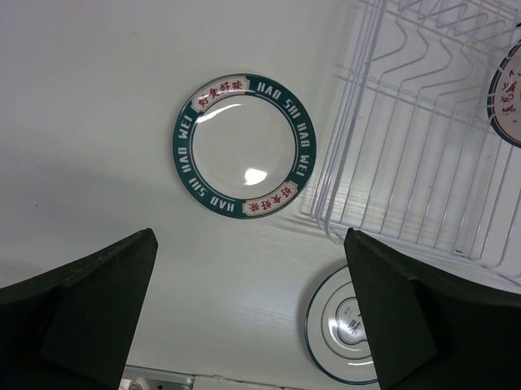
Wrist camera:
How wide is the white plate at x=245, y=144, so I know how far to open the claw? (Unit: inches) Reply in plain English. About 7.1 inches, judging by the image.
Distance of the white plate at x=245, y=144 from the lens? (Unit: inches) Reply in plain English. About 16.1 inches.
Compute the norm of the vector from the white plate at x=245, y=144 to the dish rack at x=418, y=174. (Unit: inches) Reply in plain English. They're about 10.2 inches apart.
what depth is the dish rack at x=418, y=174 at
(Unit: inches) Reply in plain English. Around 18.3 inches.
